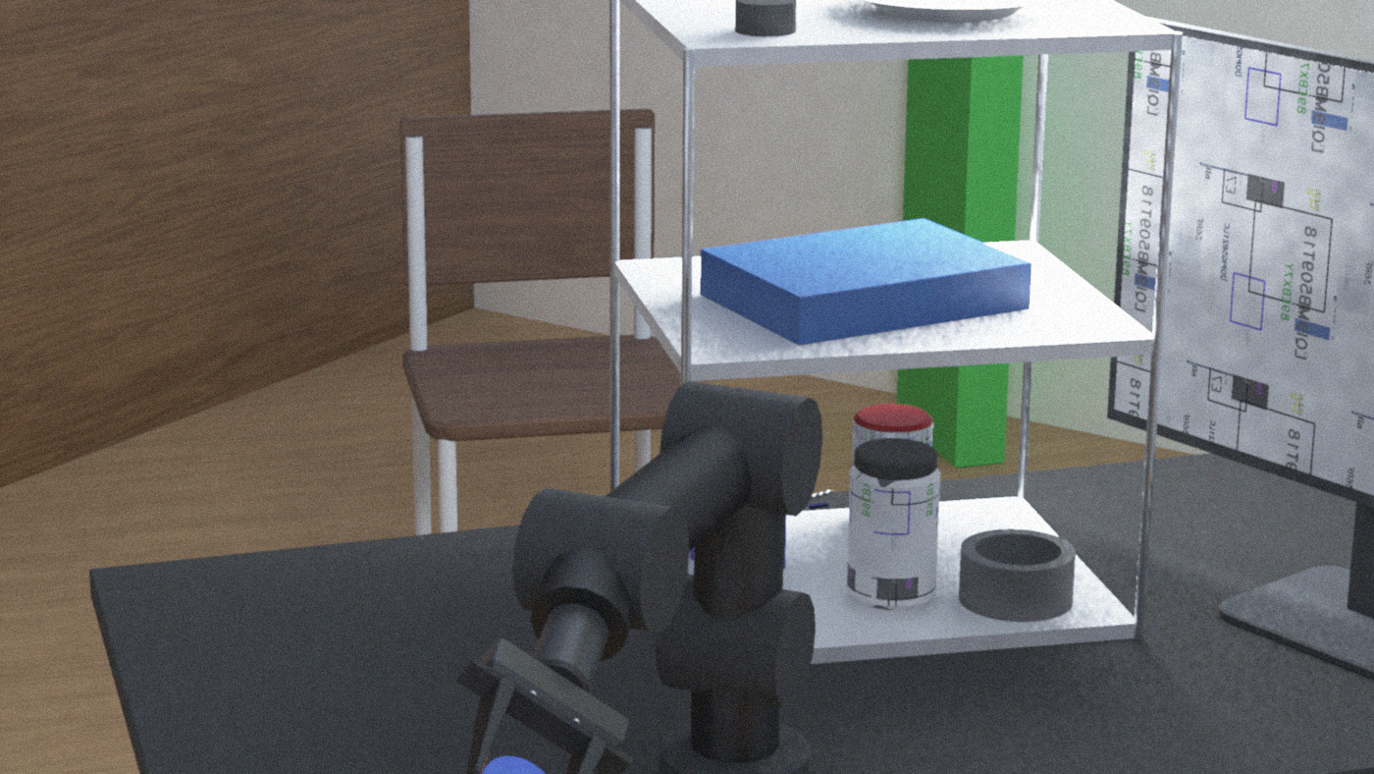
which is deeper the spot at (750, 379) or the cap at (766, 18) -> spot at (750, 379)
Depth to the box at (864, 281), please. (Unit: centimetres) No need to be exact. -> 229
Is the jar at (893, 524) at less than 110 cm from the camera? Return a boolean. -> False
Is the spot at (1105, 396) more distant from the camera than 800 cm? Return a boolean. -> False
